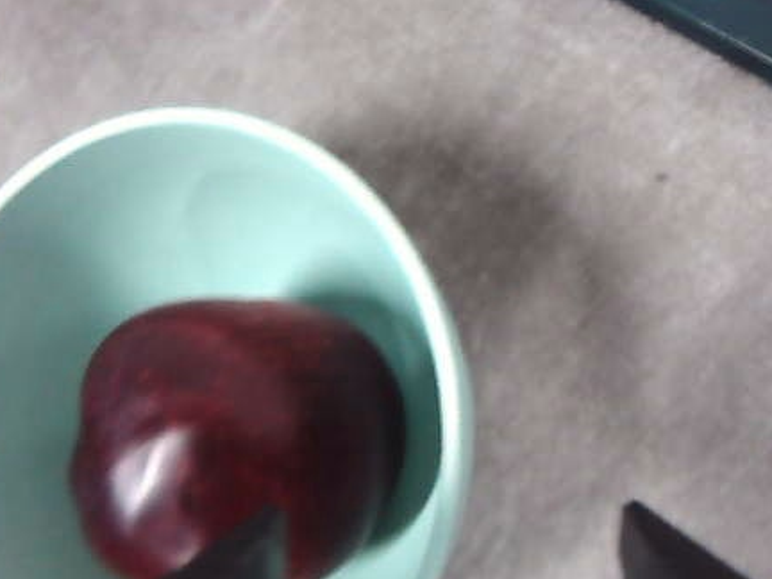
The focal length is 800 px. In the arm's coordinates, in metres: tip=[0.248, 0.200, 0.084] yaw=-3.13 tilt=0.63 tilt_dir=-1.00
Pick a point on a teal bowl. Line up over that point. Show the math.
Teal bowl: pixel (158, 206)
Going straight down, the gripper lands at: (455, 530)
Gap right in the picture ≈ -0.069 m
Gap up in the picture ≈ 0.061 m
Picture right, in the arm's axes = (cos(yaw), sin(yaw)) = (cos(-3.13), sin(-3.13)) = (-1.000, -0.012)
Picture up, in the arm's axes = (-sin(yaw), cos(yaw)) = (0.012, -1.000)
Move = gap right * picture right + gap up * picture up = -0.069 * (-1.000, -0.012) + 0.061 * (0.012, -1.000) = (0.070, -0.060) m
New position = tip + move = (0.248, 0.200) + (0.070, -0.060) = (0.318, 0.140) m
Length of the move = sqrt(0.070^2 + (-0.060)^2) = 0.092 m
Already lined up (within 0.02 m)? 0.092 >= 0.02, so no
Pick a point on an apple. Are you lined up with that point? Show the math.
Apple: pixel (226, 410)
Going straight down, the gripper lands at: (455, 530)
Gap right in the picture ≈ -0.044 m
Gap up in the picture ≈ 0.019 m
Picture right, in the arm's axes = (cos(yaw), sin(yaw)) = (cos(-3.13), sin(-3.13)) = (-1.000, -0.012)
Picture up, in the arm's axes = (-sin(yaw), cos(yaw)) = (0.012, -1.000)
Move = gap right * picture right + gap up * picture up = -0.044 * (-1.000, -0.012) + 0.019 * (0.012, -1.000) = (0.044, -0.018) m
New position = tip + move = (0.248, 0.200) + (0.044, -0.018) = (0.292, 0.182) m
Length of the move = sqrt(0.044^2 + (-0.018)^2) = 0.048 m
Lined up (within 0.02 m)? 0.048 >= 0.02, so no
